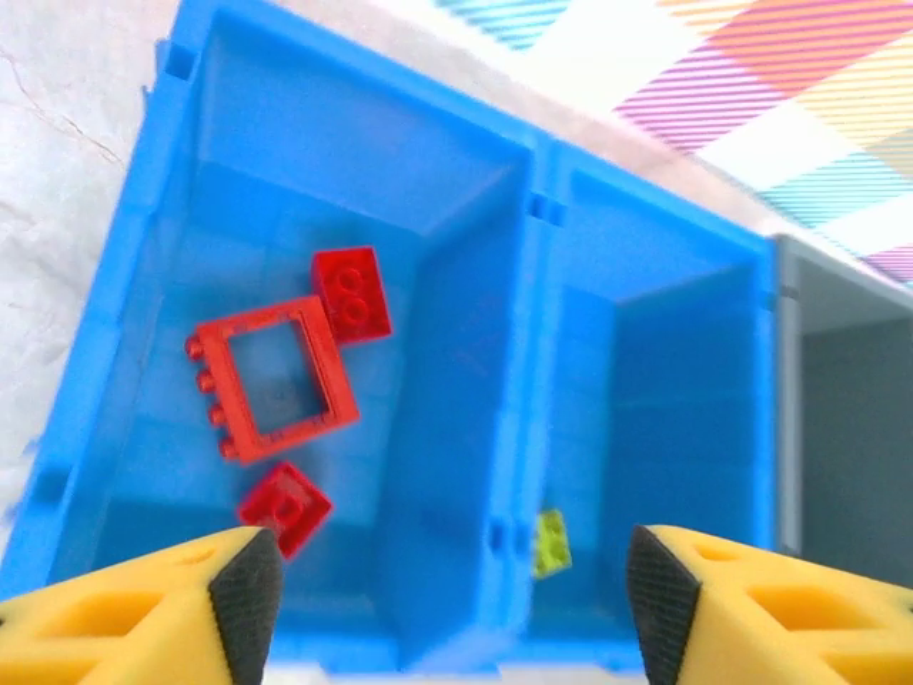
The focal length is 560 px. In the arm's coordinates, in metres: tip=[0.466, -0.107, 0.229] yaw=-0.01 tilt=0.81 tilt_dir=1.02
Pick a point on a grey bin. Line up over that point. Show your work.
Grey bin: at (848, 428)
Going straight down, the gripper lands at: (257, 500)
Error right in the picture: about 0.395 m
Error up in the picture: about 0.037 m
Picture right, in the arm's axes = (cos(yaw), sin(yaw)) = (cos(-0.01), sin(-0.01)) = (1.000, -0.010)
Picture up, in the arm's axes = (-sin(yaw), cos(yaw)) = (0.010, 1.000)
Move = error right * picture right + error up * picture up = 0.395 * (1.000, -0.010) + 0.037 * (0.010, 1.000) = (0.395, 0.033) m
Target = tip + move = (0.466, -0.107) + (0.395, 0.033) = (0.861, -0.074) m
Length of the move = sqrt(0.395^2 + 0.033^2) = 0.396 m
Lined up to begin with (within 0.02 m)? 0.396 >= 0.02, so no
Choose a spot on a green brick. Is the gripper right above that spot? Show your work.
Green brick: at (551, 544)
Going straight down, the gripper lands at: (257, 500)
Error right in the picture: about 0.162 m
Error up in the picture: about -0.029 m
Picture right, in the arm's axes = (cos(yaw), sin(yaw)) = (cos(-0.01), sin(-0.01)) = (1.000, -0.010)
Picture up, in the arm's axes = (-sin(yaw), cos(yaw)) = (0.010, 1.000)
Move = error right * picture right + error up * picture up = 0.162 * (1.000, -0.010) + (-0.029) * (0.010, 1.000) = (0.162, -0.031) m
Target = tip + move = (0.466, -0.107) + (0.162, -0.031) = (0.628, -0.138) m
Length of the move = sqrt(0.162^2 + (-0.031)^2) = 0.165 m
Lined up (within 0.02 m)? 0.165 >= 0.02, so no
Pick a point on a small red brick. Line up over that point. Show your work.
Small red brick: at (351, 293)
Going straight down, the gripper lands at: (257, 500)
Error right in the picture: about 0.039 m
Error up in the picture: about 0.100 m
Picture right, in the arm's axes = (cos(yaw), sin(yaw)) = (cos(-0.01), sin(-0.01)) = (1.000, -0.010)
Picture up, in the arm's axes = (-sin(yaw), cos(yaw)) = (0.010, 1.000)
Move = error right * picture right + error up * picture up = 0.039 * (1.000, -0.010) + 0.100 * (0.010, 1.000) = (0.040, 0.100) m
Target = tip + move = (0.466, -0.107) + (0.040, 0.100) = (0.506, -0.007) m
Length of the move = sqrt(0.040^2 + 0.100^2) = 0.108 m
Lined up to begin with (within 0.02 m)? 0.108 >= 0.02, so no
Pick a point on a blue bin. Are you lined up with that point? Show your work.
Blue bin: at (628, 357)
Going straight down, the gripper lands at: (257, 500)
Error right in the picture: about 0.229 m
Error up in the picture: about 0.083 m
Picture right, in the arm's axes = (cos(yaw), sin(yaw)) = (cos(-0.01), sin(-0.01)) = (1.000, -0.010)
Picture up, in the arm's axes = (-sin(yaw), cos(yaw)) = (0.010, 1.000)
Move = error right * picture right + error up * picture up = 0.229 * (1.000, -0.010) + 0.083 * (0.010, 1.000) = (0.230, 0.081) m
Target = tip + move = (0.466, -0.107) + (0.230, 0.081) = (0.696, -0.026) m
Length of the move = sqrt(0.230^2 + 0.081^2) = 0.244 m
Lined up (within 0.02 m)? 0.244 >= 0.02, so no
